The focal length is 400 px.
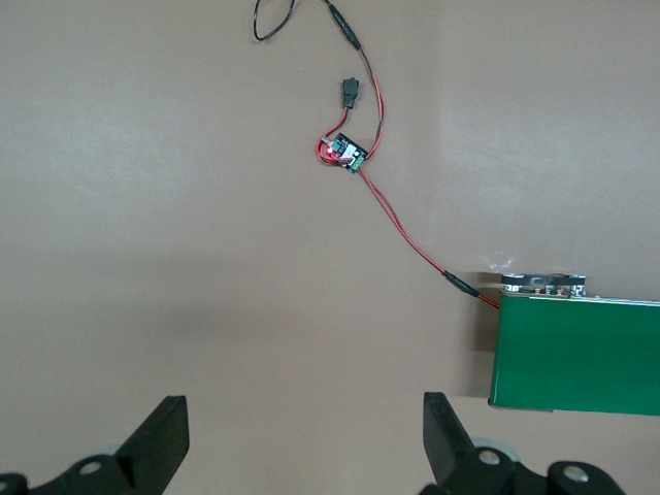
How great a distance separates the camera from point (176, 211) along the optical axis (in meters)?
0.573

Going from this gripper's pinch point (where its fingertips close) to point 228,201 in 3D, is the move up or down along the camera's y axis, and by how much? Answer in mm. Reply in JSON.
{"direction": "up", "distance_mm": 134}

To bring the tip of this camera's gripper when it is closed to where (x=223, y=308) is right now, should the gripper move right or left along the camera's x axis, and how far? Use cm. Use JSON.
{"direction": "left", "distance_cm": 15.2}

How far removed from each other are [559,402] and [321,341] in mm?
329

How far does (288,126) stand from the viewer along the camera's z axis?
555mm

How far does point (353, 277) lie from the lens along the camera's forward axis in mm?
579

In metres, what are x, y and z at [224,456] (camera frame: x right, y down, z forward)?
(-0.169, 0.317, 0.616)

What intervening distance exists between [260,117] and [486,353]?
0.471 metres

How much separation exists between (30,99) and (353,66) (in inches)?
17.92

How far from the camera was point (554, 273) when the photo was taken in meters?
0.572

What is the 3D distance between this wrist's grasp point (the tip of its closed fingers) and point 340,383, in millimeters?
455

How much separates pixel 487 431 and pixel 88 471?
24.51 inches

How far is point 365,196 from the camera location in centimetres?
56.5

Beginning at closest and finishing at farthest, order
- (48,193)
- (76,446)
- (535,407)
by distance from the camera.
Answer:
(535,407) → (48,193) → (76,446)

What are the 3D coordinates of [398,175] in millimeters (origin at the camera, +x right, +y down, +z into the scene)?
(92, -107, 561)

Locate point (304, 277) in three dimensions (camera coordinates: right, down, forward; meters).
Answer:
(-0.041, 0.037, 0.581)

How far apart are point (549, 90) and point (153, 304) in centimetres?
63.9

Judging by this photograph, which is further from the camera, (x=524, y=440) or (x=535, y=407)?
(x=524, y=440)

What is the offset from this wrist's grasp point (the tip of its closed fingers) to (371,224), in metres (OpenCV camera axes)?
(0.065, -0.102, 0.405)

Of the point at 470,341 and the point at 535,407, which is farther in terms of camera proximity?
the point at 470,341

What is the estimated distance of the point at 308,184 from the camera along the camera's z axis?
1.852ft

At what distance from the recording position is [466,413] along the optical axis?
0.600m

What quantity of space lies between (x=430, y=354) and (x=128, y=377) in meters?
0.457

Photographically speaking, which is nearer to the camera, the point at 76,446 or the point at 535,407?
the point at 535,407

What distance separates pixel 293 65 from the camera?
0.545m

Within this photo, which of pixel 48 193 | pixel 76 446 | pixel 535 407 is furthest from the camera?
pixel 76 446

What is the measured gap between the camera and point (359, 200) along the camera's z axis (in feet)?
1.856
